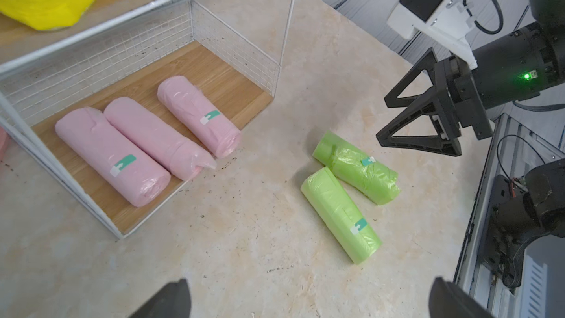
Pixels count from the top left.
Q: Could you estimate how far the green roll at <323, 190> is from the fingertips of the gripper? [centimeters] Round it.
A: 27
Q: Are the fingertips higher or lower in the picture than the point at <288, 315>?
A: higher
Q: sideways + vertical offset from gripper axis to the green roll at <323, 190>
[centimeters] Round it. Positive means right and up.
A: 3, -14
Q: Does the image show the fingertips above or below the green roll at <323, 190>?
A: below
